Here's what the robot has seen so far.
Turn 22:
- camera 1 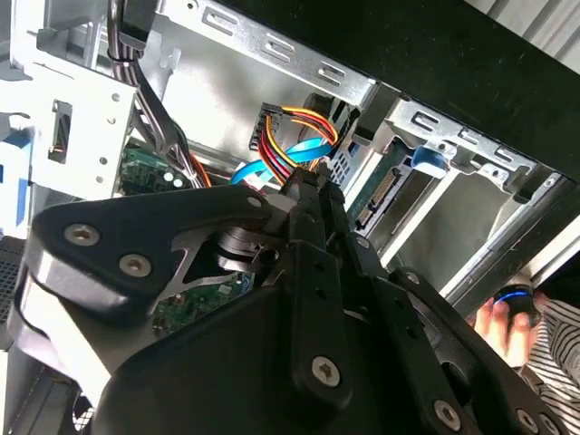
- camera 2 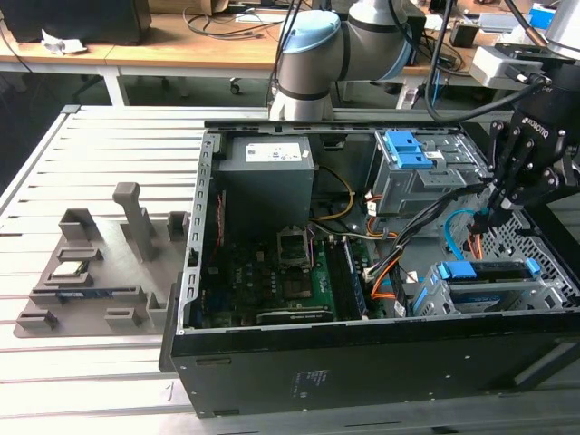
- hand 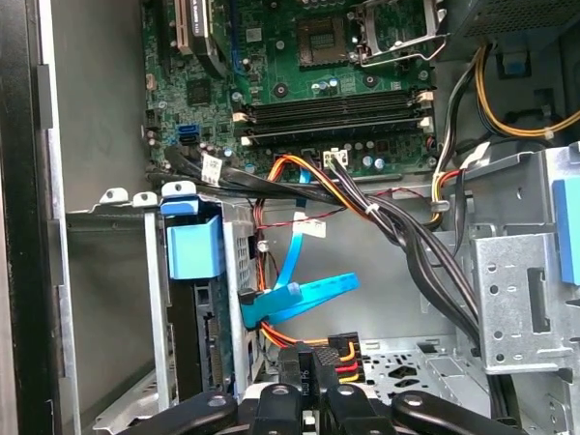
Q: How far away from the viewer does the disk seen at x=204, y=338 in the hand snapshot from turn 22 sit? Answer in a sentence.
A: Relative to the camera, the disk seen at x=204, y=338 in the hand snapshot from turn 22 sits at a depth of 19.2 centimeters.
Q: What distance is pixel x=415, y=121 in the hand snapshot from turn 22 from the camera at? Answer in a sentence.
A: Pixel x=415, y=121 in the hand snapshot from turn 22 appears at a camera distance of 29.2 centimeters.
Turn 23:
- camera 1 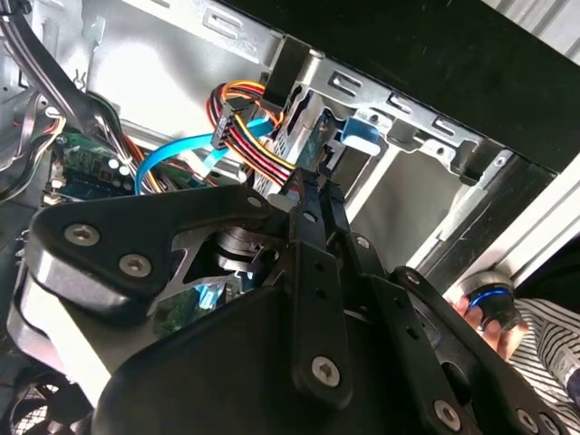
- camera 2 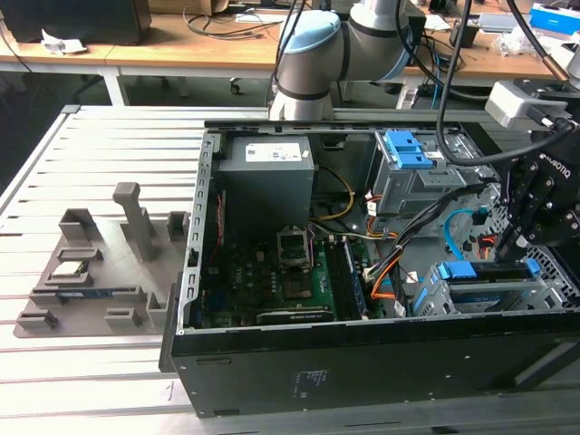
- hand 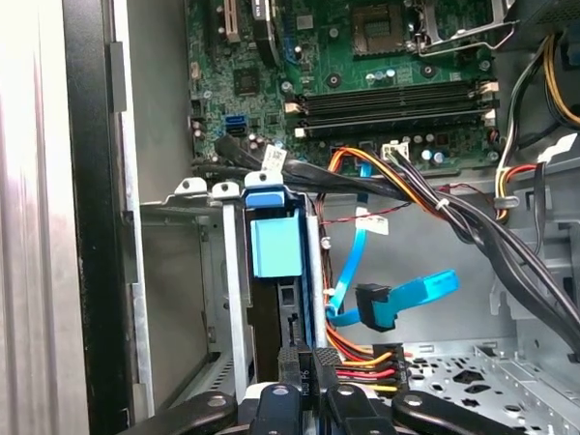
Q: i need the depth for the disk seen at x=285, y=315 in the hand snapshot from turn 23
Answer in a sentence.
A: The camera sees the disk seen at x=285, y=315 in the hand snapshot from turn 23 at a depth of 17.8 centimeters.
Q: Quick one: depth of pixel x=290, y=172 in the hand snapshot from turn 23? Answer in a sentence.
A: Pixel x=290, y=172 in the hand snapshot from turn 23 has a depth from the camera of 25.0 centimeters.
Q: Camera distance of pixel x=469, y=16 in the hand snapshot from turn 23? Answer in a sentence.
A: The z-distance from the camera to pixel x=469, y=16 in the hand snapshot from turn 23 is 30.3 centimeters.
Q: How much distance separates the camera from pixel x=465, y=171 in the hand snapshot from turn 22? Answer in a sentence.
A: Along the camera's viewing axis, pixel x=465, y=171 in the hand snapshot from turn 22 is 25.1 centimeters out.
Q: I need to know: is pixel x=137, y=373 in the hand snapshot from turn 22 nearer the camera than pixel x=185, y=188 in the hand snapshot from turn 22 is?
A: nope
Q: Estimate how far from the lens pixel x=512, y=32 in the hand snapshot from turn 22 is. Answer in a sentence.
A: The estimated depth of pixel x=512, y=32 in the hand snapshot from turn 22 from the camera is 28.4 centimeters.
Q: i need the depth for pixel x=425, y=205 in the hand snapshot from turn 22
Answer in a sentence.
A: Pixel x=425, y=205 in the hand snapshot from turn 22 appears at a camera distance of 32.4 centimeters.
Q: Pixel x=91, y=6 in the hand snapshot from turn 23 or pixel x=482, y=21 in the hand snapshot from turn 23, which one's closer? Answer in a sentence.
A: Looking at pixel x=482, y=21 in the hand snapshot from turn 23 and pixel x=91, y=6 in the hand snapshot from turn 23, what sits nearer the lens is pixel x=91, y=6 in the hand snapshot from turn 23.
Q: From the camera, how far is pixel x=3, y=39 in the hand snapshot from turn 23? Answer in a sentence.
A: Measured from the camera, pixel x=3, y=39 in the hand snapshot from turn 23 is 36.1 centimeters away.
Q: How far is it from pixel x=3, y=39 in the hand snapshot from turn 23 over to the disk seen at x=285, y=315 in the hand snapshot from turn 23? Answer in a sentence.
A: Pixel x=3, y=39 in the hand snapshot from turn 23 and the disk seen at x=285, y=315 in the hand snapshot from turn 23 sit about 39.6 centimeters from each other.
